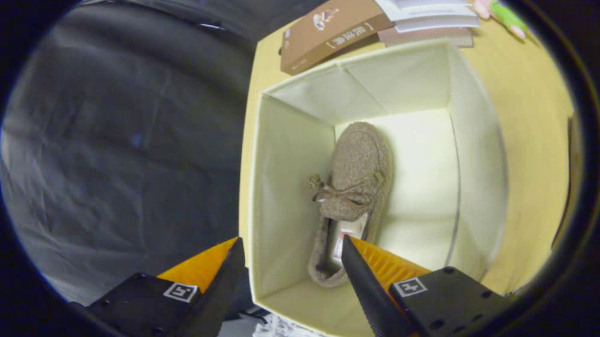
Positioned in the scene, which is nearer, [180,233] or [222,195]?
[180,233]

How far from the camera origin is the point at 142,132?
1.492 feet

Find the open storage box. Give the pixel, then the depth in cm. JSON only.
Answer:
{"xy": [290, 182], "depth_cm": 24.1}

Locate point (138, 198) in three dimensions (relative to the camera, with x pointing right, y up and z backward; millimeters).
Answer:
(-473, -103, -435)

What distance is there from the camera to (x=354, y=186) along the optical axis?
23.3 cm

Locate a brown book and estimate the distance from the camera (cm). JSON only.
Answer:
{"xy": [329, 31], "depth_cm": 30.1}

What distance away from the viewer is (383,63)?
0.439 feet

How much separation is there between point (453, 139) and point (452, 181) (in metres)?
0.06

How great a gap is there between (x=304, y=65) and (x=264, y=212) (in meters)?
0.38

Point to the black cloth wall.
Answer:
[120,140]

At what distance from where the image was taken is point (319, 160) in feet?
0.95

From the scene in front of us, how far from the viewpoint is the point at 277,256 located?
213 millimetres

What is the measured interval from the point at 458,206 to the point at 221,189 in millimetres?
671

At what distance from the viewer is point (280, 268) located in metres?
0.21

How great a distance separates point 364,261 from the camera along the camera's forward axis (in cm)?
10.4

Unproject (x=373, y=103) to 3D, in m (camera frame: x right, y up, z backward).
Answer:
(0.095, 0.095, -0.232)

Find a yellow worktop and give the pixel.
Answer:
[525, 122]

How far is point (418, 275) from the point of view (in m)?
0.08

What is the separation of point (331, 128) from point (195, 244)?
58.5 centimetres

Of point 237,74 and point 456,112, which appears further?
point 237,74

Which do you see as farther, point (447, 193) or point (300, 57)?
point (300, 57)
